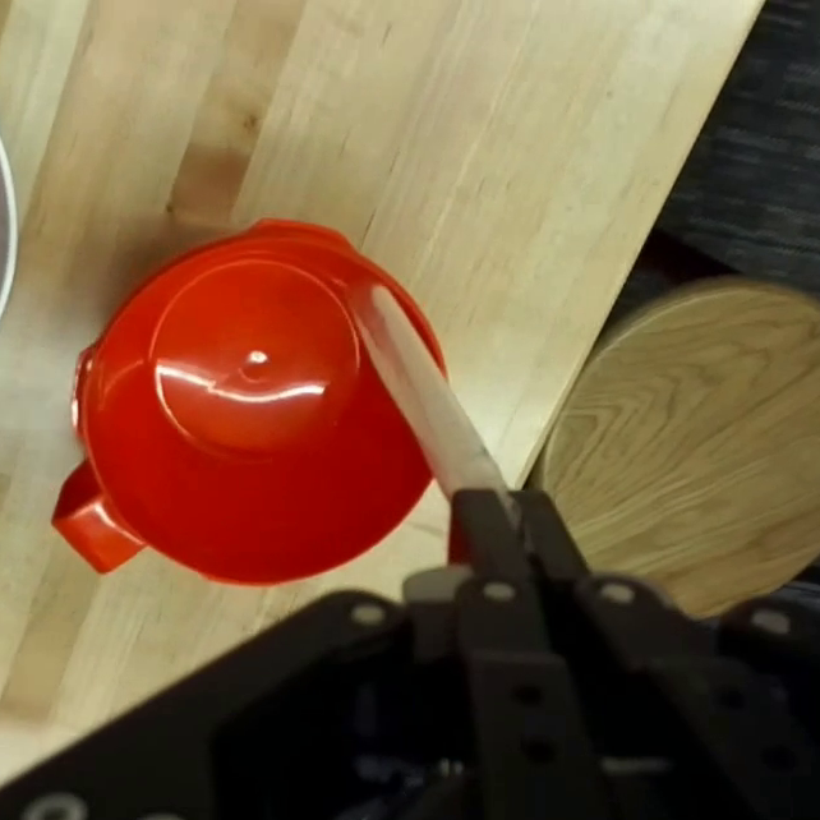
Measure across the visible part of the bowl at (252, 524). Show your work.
True size ≈ 14.9 cm
Edge pixels: (235, 583), (271, 220)
Size in pixels = sqrt((271 - 235)^2 + (583 - 220)^2) = 365 px
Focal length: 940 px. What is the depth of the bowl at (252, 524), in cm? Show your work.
Depth = focal length * true size / size in pixels = 940 * 14.9 / 365 = 38.4 cm
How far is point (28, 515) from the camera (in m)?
0.437
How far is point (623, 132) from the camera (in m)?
0.412
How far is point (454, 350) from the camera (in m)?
0.440
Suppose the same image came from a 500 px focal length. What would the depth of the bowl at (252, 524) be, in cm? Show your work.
Depth = focal length * true size / size in pixels = 500 * 14.9 / 365 = 20.4 cm
